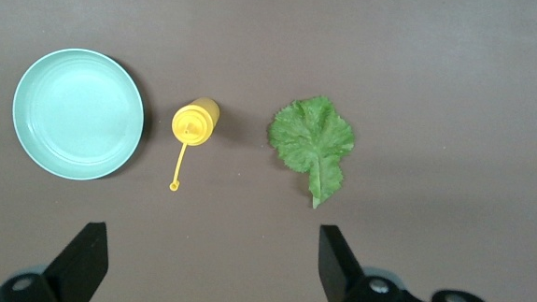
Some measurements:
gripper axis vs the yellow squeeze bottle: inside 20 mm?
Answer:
no
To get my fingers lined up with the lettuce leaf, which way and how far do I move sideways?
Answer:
right by 122 mm
